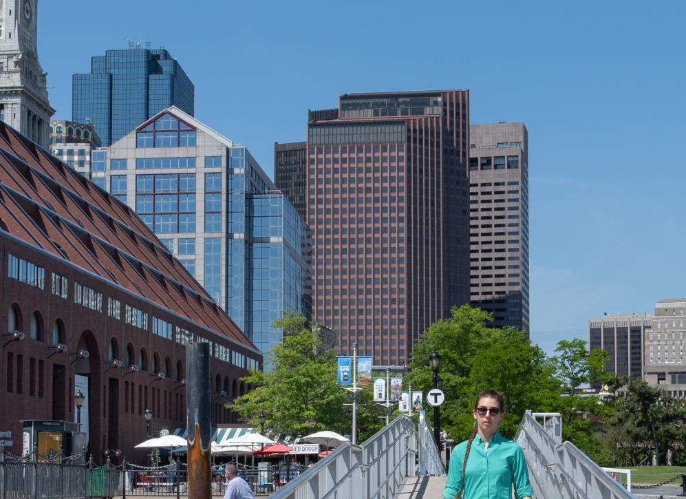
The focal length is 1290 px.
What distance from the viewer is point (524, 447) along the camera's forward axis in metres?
25.5

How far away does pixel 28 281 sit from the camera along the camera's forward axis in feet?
223

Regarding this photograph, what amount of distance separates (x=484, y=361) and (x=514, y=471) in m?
66.9

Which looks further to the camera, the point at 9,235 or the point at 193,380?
the point at 9,235

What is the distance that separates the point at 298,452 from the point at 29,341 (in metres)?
20.5

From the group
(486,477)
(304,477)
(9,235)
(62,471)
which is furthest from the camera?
(9,235)

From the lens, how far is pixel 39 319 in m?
69.3

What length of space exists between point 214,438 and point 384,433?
1566 inches

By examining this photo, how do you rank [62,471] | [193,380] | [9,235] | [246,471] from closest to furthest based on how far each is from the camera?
[193,380]
[62,471]
[246,471]
[9,235]

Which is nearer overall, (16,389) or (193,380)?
(193,380)

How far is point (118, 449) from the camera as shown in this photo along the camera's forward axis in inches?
3193

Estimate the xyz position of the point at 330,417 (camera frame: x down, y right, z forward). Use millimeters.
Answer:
(10028, -718, 77114)

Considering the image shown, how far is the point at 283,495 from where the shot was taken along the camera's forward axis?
9915 mm

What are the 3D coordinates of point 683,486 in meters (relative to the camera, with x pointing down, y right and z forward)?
(10.23, 14.68, 54.33)

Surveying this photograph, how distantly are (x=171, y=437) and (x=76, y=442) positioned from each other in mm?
4255

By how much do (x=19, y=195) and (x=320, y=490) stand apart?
6426 cm

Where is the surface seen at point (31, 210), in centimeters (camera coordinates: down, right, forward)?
(-215, -1759, 7567)

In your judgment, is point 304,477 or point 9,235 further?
point 9,235

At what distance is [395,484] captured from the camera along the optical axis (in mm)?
25421

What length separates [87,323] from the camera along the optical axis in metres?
76.2

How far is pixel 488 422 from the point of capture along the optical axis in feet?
28.6

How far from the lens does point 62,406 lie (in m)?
72.8

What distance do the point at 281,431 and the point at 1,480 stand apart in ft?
159
